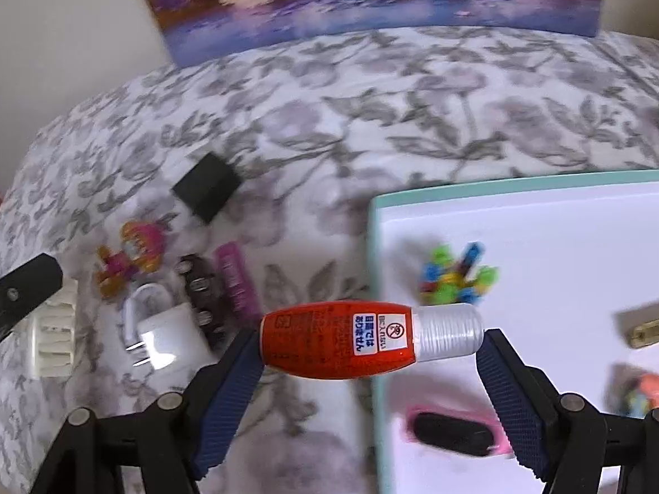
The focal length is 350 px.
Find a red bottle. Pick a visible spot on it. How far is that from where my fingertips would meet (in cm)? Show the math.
Where the fingertips would meet: at (369, 333), depth ≈ 12.9 cm
Red bottle: at (339, 338), depth ≈ 10.3 cm
Ahead = object depth - fingertip depth = 10.3 - 12.9 = -2.6 cm
Right of the fingertips ≈ -1.0 cm
Down from the fingertips ≈ -0.6 cm
Distance = √(ahead² + right² + down²) = √((-2.6)² + (-1.0)² + (-0.6)²) = 2.8 cm
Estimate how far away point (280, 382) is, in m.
0.21
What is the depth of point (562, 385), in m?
0.18
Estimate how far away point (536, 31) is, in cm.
33.1
